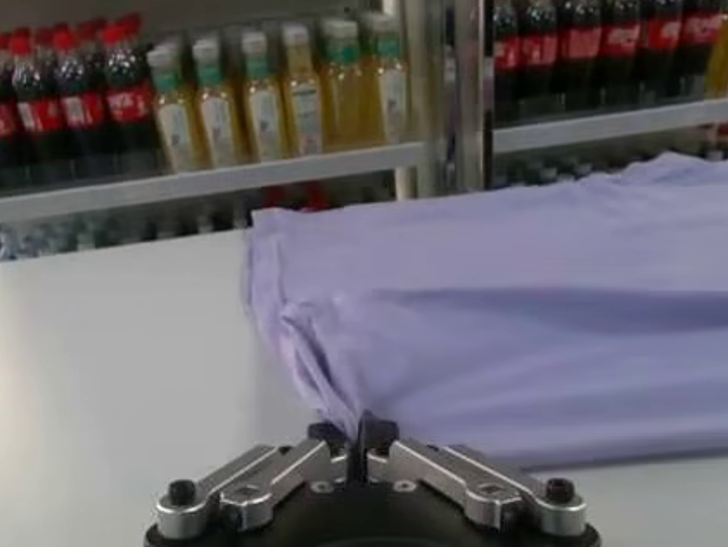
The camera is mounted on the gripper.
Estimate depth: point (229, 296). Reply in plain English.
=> From the lens, point (229, 296) is about 34.6 centimetres away.
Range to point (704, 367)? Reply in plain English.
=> Point (704, 367) lies at roughly 26.3 centimetres from the camera.
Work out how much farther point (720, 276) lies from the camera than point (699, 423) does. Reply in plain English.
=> From the camera, point (720, 276) is more distant than point (699, 423) by 9.8 centimetres.
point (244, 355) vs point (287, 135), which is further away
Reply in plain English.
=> Out of point (244, 355) and point (287, 135), the one further from the camera is point (287, 135).
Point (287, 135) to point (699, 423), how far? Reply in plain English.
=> Point (699, 423) lies at a distance from point (287, 135) of about 81.8 centimetres.
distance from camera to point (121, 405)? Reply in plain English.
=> The z-distance from the camera to point (121, 405) is 25.9 centimetres.
